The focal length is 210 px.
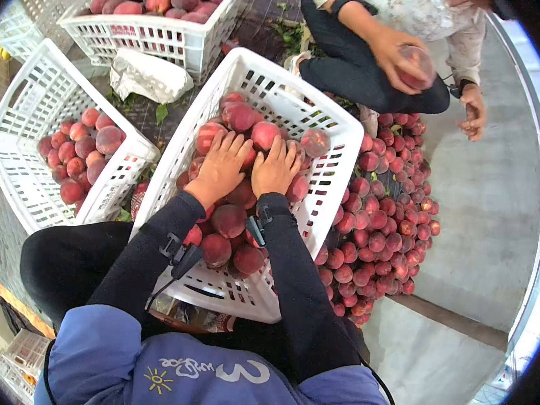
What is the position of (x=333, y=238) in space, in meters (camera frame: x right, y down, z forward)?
(0.253, 0.144, 0.788)

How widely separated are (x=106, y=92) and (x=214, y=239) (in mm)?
619

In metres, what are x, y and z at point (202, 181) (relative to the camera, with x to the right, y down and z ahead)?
(-0.116, -0.036, 0.345)

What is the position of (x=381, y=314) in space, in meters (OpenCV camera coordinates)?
(0.569, 0.559, 0.815)

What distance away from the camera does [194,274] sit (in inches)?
17.57

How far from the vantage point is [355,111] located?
0.809 meters

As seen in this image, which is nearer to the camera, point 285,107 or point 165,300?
point 285,107

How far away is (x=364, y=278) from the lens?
769mm

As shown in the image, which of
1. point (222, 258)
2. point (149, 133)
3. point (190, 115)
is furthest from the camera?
point (149, 133)

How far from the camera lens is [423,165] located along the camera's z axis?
92.4 cm

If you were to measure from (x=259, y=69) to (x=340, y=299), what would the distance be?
88.3 cm

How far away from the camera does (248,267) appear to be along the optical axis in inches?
19.71

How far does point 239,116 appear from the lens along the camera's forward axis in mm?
437

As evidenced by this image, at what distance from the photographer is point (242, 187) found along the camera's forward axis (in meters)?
0.466

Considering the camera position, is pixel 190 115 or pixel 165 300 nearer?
pixel 190 115

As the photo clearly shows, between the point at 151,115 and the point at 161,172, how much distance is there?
0.377 meters

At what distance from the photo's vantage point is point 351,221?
759 mm

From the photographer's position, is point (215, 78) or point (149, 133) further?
point (149, 133)

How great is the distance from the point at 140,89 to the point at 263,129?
1.309ft

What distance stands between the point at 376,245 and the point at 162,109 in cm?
93.2

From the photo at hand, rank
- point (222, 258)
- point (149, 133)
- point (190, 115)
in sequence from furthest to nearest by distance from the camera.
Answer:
point (149, 133) > point (222, 258) > point (190, 115)

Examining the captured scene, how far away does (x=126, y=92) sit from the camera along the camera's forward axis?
0.444 metres

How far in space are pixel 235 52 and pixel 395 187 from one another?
96.5 cm
